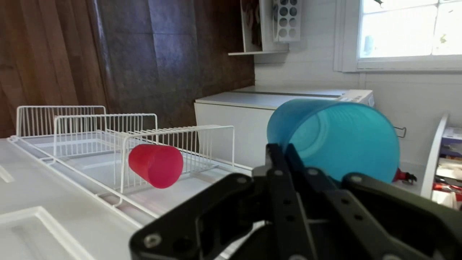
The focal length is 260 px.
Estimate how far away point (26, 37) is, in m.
0.983
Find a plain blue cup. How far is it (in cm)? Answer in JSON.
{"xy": [340, 134], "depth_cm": 19.8}
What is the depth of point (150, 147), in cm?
48.4
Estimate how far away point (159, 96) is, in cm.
144.2
